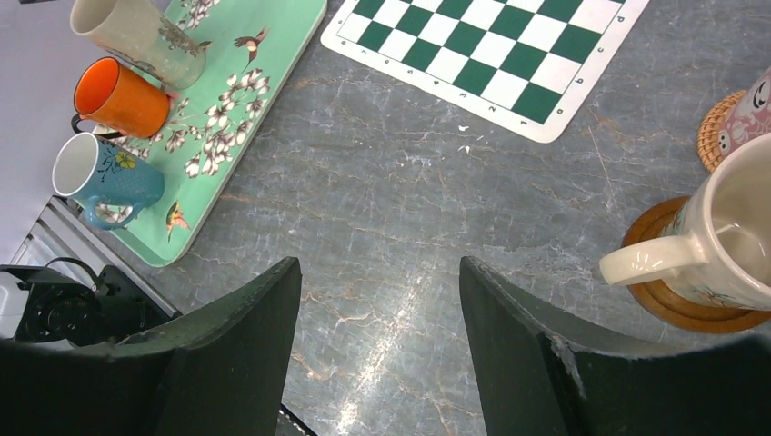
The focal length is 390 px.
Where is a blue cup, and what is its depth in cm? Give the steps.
Pixel: (104, 177)
Edges: (85, 219), (123, 150)
Apparent size = sqrt((123 - 85)**2 + (219 - 150)**2) = 79 px
True size ~ 9.5 cm
Depth = focal length * true size / apparent size = 390 * 9.5 / 79 = 46.9 cm
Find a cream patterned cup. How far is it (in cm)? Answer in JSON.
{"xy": [736, 236], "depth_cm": 29.7}
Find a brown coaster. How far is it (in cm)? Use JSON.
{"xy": [682, 304], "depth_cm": 30.4}
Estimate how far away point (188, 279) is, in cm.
50.1
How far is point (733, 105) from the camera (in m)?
0.31
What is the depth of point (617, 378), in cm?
5.0
